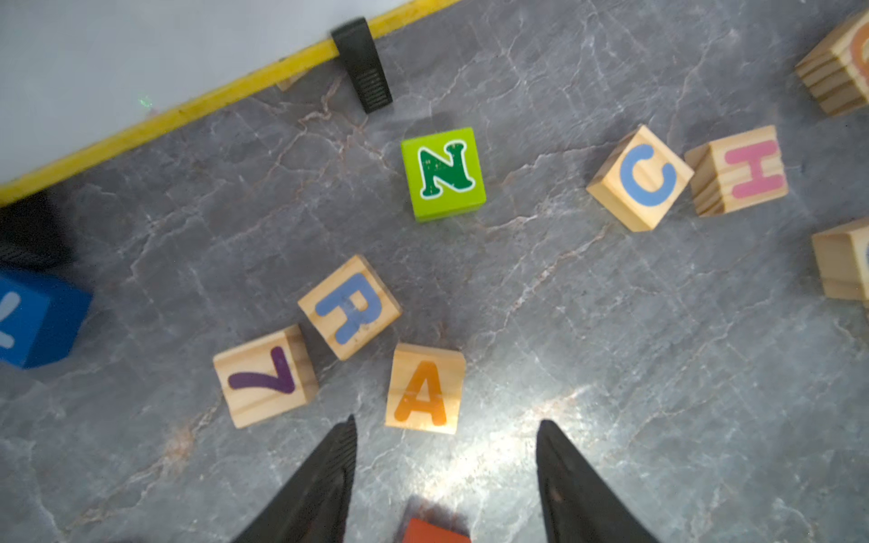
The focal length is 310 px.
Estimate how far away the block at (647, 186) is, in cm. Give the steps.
Real size ≈ 3.2 cm
Edge pixels: (611, 153), (670, 207)
Size in pixels = √((670 - 611)² + (207 - 153)²) = 80 px
Depth = focal length × real size / size in pixels = 310 × 3.2 / 80 = 12.4 cm
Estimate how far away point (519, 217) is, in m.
0.138
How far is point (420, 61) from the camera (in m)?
0.134
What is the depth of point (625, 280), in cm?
14.1
